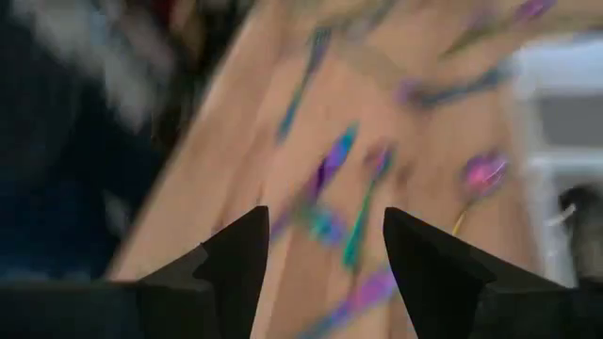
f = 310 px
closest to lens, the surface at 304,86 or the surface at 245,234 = the surface at 245,234
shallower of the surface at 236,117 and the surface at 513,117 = the surface at 513,117
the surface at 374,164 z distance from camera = 31.3 cm
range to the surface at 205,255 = 6.8 cm
